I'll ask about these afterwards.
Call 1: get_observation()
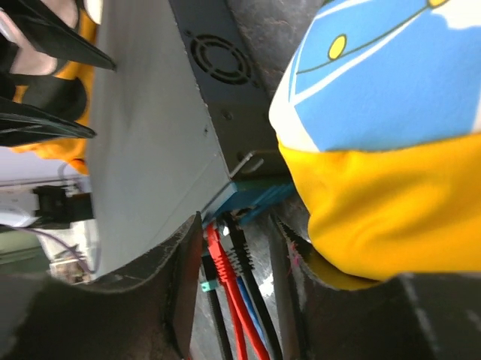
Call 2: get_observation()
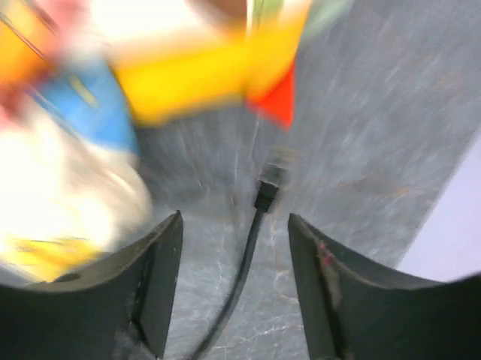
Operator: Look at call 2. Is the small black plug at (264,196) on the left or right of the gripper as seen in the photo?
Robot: Right.
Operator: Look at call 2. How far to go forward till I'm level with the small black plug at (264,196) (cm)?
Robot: Approx. 3.9 cm.
